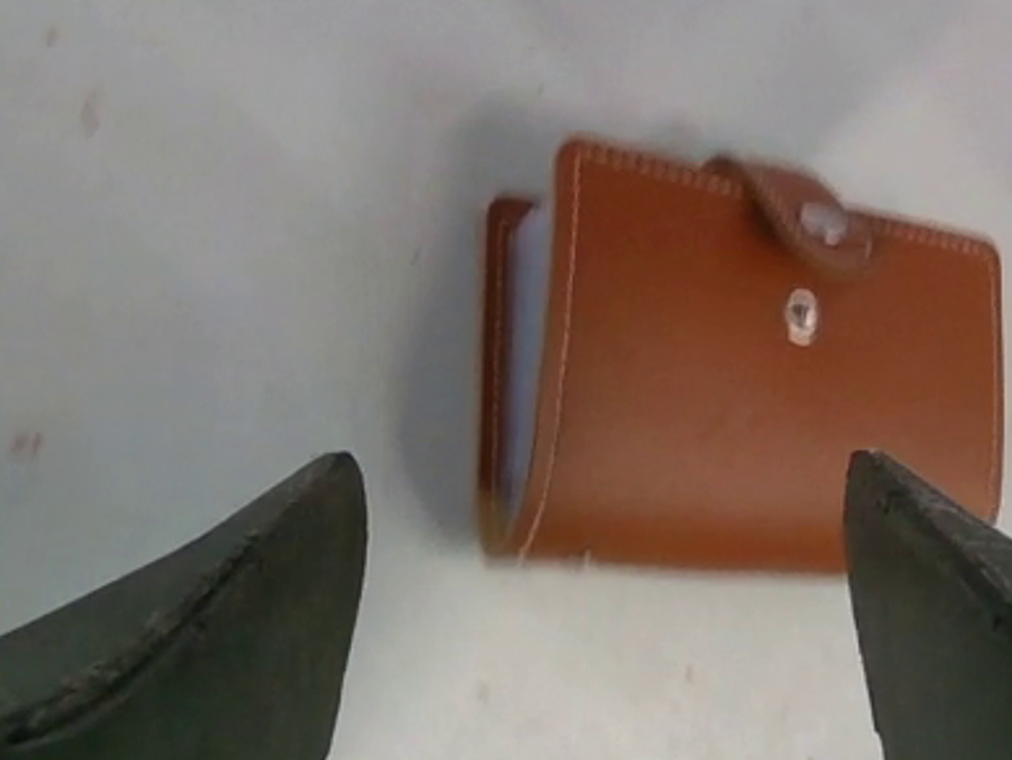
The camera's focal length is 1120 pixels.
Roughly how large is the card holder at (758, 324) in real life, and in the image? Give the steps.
True size: about 10.9 cm
Edges: (483, 346), (1000, 369)
Size in pixels = sqrt((1000 - 483)^2 + (369 - 346)^2) = 518 px
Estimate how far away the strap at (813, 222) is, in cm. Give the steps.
True size: about 3.3 cm
Edges: (738, 156), (865, 268)
Size in pixels = sqrt((865 - 738)^2 + (268 - 156)^2) = 169 px
Distance = focal length * true size / size in pixels = 1120 * 3.3 / 169 = 21.9 cm
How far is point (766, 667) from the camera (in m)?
0.227
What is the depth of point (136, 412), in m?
0.185
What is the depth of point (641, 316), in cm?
20.0
